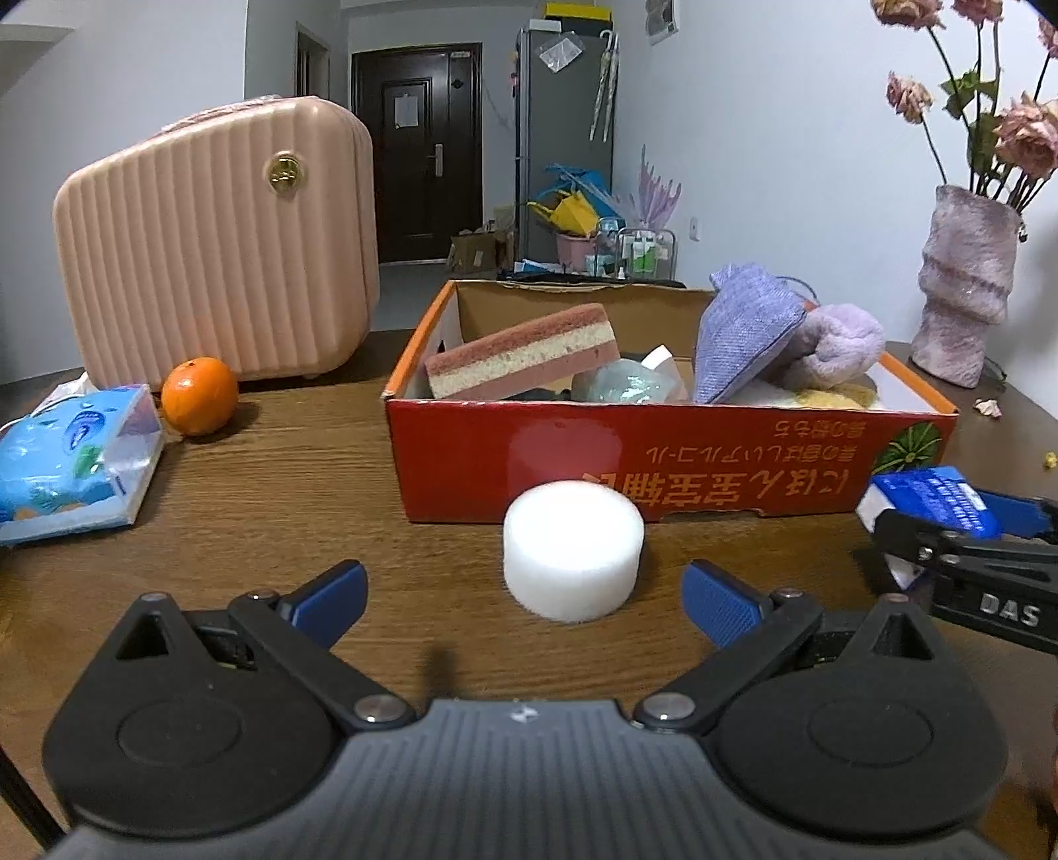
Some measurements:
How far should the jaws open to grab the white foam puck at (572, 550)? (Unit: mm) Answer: 56
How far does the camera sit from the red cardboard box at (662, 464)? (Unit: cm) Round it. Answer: 22
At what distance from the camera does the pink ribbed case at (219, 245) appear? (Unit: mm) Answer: 303
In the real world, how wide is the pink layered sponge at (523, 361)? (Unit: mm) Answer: 33
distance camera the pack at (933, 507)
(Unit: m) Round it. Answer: 0.16
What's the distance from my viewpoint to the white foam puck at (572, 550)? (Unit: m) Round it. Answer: 0.19
